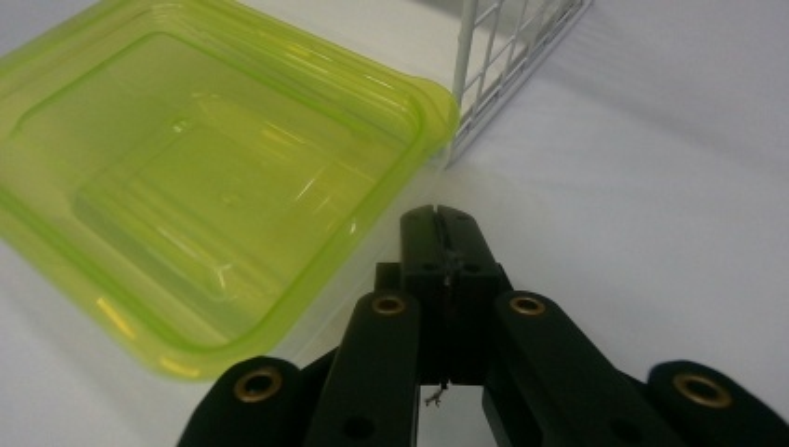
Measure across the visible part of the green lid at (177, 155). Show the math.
Actual size ≈ 14.9 cm
Endpoints: (64, 289), (287, 26)
Size in the image = sqrt((287 - 64)^2 + (289 - 26)^2) = 345 px
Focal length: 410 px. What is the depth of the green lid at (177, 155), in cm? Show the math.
Depth = focal length * actual size / size in the image = 410 * 14.9 / 345 = 17.7 cm
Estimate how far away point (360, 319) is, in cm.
7.0
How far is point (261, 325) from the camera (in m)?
0.127
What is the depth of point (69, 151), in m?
0.184
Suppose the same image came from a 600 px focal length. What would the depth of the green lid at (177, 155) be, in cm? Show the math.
Depth = focal length * actual size / size in the image = 600 * 14.9 / 345 = 25.9 cm
